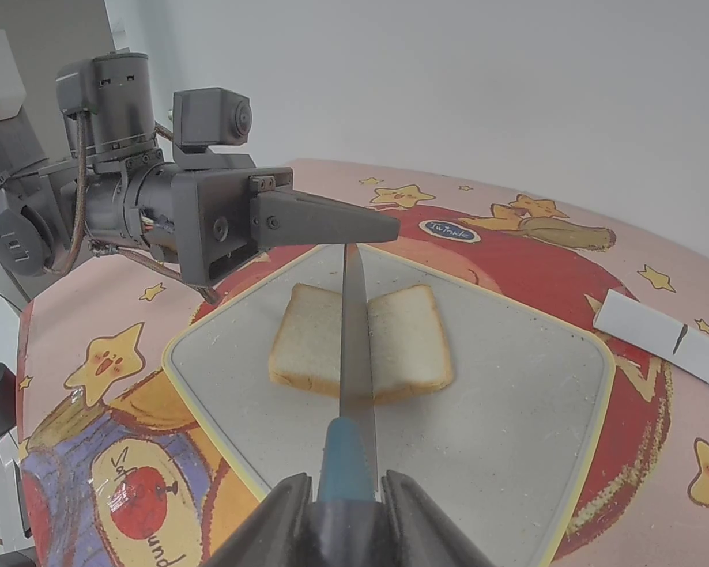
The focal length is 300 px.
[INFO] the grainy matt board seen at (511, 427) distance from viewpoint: 13 cm
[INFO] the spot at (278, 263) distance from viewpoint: 28 cm
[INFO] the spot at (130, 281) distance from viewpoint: 30 cm
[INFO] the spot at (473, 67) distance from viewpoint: 35 cm
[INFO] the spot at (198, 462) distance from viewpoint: 13 cm
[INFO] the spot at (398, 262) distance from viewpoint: 26 cm
